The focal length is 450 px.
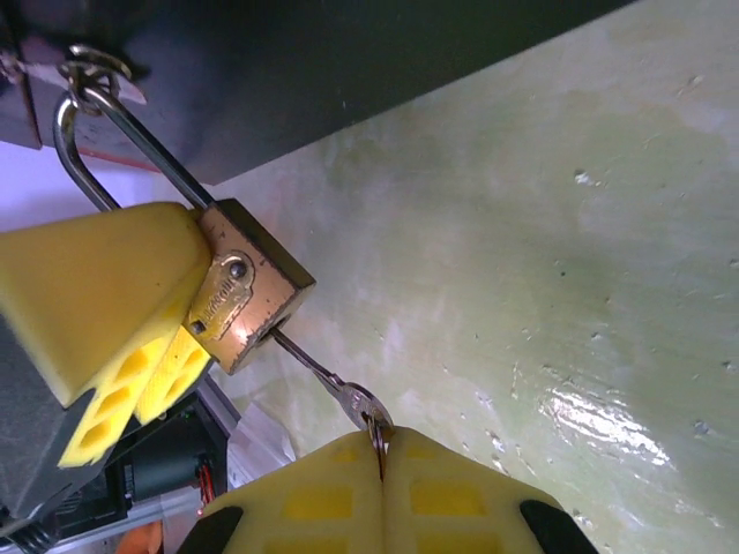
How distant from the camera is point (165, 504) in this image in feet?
2.23

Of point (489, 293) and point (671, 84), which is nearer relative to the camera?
point (671, 84)

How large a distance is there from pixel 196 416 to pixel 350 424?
0.875 ft

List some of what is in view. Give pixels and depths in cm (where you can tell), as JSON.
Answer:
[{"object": "key", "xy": [329, 381]}, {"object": "padlock", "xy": [248, 294], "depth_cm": 8.9}]

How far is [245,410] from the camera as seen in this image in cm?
32.2

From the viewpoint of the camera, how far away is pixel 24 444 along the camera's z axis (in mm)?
85

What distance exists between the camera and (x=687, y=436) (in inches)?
3.45

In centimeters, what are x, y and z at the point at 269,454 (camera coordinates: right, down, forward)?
(-5.8, 9.9, 25.2)

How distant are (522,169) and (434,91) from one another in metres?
0.04

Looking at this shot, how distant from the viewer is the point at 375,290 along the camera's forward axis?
17.3 centimetres

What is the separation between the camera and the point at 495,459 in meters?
0.13

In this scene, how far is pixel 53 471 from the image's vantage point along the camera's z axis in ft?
0.30

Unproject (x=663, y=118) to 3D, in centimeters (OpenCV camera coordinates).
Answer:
(5.7, -3.1, 8.7)

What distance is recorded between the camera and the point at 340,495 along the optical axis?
69 millimetres

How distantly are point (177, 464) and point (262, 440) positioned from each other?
0.17 metres

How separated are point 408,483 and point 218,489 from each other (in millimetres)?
363

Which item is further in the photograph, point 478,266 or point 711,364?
point 478,266
